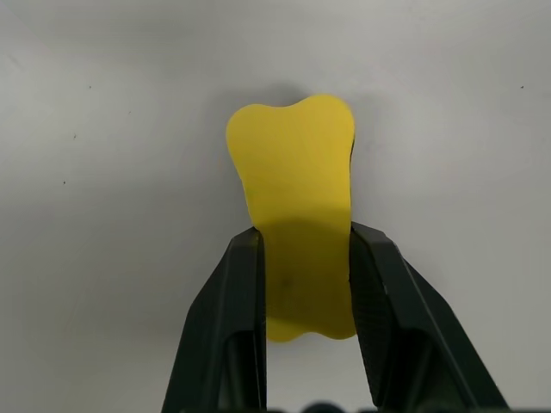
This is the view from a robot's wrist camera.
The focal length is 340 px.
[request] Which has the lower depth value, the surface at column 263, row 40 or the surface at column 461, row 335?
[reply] The surface at column 461, row 335.
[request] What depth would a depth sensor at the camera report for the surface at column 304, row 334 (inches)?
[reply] 3.5in.
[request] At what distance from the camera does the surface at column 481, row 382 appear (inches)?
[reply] 2.2in.
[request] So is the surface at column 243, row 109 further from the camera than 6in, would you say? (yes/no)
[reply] No.
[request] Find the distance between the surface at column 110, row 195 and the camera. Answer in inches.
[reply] 4.3in.
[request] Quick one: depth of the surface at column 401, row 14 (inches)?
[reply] 4.1in.
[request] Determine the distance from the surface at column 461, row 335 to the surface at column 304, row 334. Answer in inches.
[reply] 1.5in.
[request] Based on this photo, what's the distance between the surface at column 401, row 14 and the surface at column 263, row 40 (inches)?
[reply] 1.7in.
